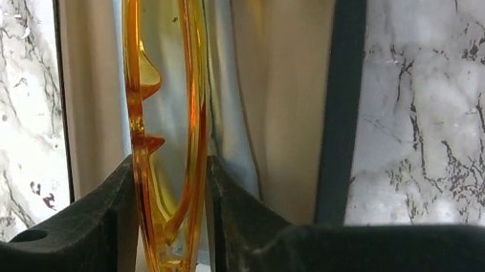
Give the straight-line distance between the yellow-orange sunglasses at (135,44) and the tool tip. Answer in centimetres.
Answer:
5.0 centimeters
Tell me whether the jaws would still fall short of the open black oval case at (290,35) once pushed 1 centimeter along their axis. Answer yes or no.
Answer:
yes
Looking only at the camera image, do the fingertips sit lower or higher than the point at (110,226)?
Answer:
higher
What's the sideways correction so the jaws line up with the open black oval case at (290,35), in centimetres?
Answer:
4.0 centimeters right
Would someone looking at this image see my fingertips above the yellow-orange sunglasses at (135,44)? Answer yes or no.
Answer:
no
